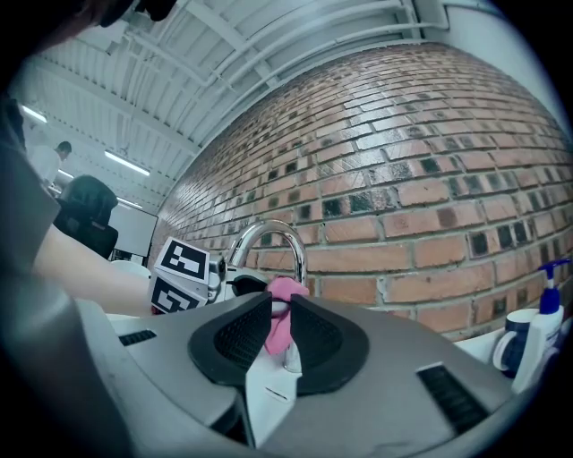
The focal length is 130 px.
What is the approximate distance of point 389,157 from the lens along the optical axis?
10.15 inches

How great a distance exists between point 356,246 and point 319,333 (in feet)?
0.752

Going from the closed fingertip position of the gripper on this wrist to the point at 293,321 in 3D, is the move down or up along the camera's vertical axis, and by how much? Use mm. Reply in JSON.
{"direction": "down", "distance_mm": 27}

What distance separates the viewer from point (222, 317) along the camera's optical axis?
0.058 meters

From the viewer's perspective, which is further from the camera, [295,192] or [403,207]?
[295,192]

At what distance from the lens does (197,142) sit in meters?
2.030

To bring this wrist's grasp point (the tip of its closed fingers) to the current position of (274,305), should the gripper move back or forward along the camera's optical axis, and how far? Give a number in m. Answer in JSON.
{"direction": "forward", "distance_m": 0.073}

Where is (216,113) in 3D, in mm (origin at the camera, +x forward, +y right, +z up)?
(1562, -1004, 1727)

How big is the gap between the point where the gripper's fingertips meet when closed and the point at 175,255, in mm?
123

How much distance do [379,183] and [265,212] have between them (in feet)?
1.092

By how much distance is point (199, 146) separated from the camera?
208.7 centimetres

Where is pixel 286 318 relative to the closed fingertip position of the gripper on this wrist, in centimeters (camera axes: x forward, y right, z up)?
(7.2, 1.4, -8.6)

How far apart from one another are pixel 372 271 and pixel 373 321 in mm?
211

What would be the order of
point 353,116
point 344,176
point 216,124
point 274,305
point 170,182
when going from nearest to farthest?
point 274,305 < point 344,176 < point 353,116 < point 216,124 < point 170,182

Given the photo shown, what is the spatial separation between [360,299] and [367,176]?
0.896 ft

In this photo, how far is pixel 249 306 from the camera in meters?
0.078

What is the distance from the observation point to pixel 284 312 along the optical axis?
18.1 cm

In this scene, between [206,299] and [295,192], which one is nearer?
[206,299]

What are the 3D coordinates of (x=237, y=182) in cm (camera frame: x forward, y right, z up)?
(61.9, -21.7, 21.2)

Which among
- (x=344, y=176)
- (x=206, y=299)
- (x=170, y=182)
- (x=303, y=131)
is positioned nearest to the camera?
(x=206, y=299)

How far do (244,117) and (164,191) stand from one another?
3.959 m

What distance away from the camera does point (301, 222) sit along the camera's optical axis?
35.0 cm

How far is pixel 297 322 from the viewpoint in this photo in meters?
0.094

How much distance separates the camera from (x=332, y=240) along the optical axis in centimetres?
29.0

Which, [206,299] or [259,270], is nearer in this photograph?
[206,299]

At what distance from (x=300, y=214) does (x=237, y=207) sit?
0.994 feet

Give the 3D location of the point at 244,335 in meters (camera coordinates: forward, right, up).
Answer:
(0.066, -0.022, -0.064)
